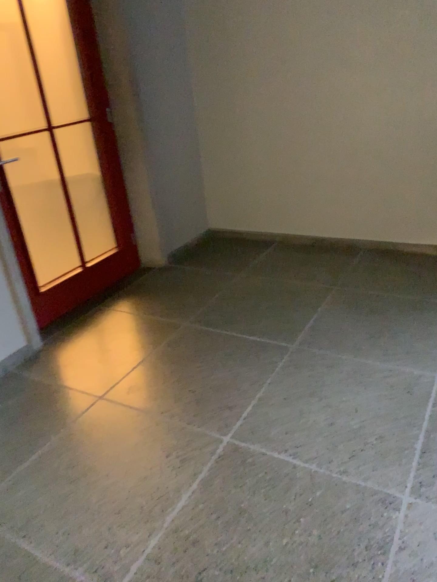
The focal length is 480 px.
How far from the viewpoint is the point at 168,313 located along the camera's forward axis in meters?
2.92

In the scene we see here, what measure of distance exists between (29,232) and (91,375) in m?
0.95

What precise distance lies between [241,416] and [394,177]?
2.06 metres

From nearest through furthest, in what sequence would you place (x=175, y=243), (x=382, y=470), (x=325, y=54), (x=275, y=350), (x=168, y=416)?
(x=382, y=470)
(x=168, y=416)
(x=275, y=350)
(x=325, y=54)
(x=175, y=243)

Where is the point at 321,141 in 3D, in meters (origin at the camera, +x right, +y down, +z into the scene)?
(0.73, -1.01, 3.37)

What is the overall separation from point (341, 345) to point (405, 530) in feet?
3.46

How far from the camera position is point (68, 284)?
309 cm

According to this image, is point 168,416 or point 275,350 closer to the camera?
point 168,416

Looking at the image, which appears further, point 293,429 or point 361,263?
point 361,263

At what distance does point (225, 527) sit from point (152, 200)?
239 cm

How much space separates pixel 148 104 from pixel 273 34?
38.1 inches

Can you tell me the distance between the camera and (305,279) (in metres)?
3.17

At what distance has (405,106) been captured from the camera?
9.90ft

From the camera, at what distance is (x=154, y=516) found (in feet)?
5.29

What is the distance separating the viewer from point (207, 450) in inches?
73.3

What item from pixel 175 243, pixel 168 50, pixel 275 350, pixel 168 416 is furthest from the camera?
pixel 175 243

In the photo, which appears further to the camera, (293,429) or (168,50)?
(168,50)

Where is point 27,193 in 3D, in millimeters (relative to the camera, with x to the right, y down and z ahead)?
(-1076, -518, 2717)

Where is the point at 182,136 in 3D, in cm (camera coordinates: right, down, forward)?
(-28, -116, 375)

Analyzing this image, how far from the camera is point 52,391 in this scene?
2.31 m

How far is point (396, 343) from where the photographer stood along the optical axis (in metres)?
2.40

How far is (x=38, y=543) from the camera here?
1.56m

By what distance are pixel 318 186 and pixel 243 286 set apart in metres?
0.99
